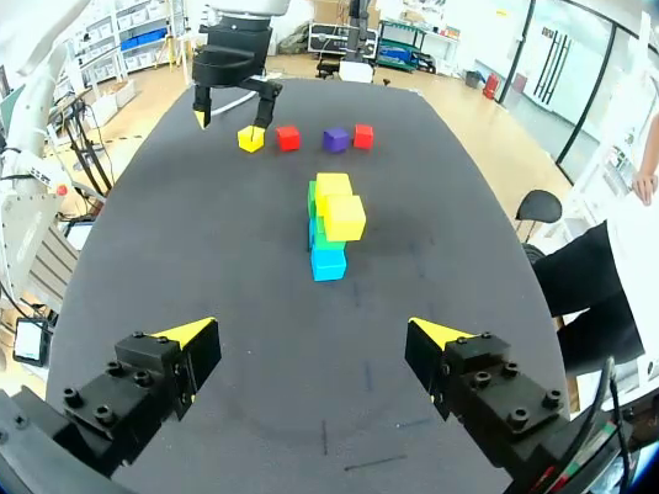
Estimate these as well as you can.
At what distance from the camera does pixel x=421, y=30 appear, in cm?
Roughly 274.4 centimeters from the viewpoint.
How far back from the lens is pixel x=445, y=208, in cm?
Close to 36.3 centimeters.
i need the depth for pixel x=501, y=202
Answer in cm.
Approximately 159.1 centimeters.
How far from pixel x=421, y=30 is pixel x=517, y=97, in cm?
Looks like 193.0 centimeters.
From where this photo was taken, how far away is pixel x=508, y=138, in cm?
The camera is 228.3 centimeters from pixel x=508, y=138.
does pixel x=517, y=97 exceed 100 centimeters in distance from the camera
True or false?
True.
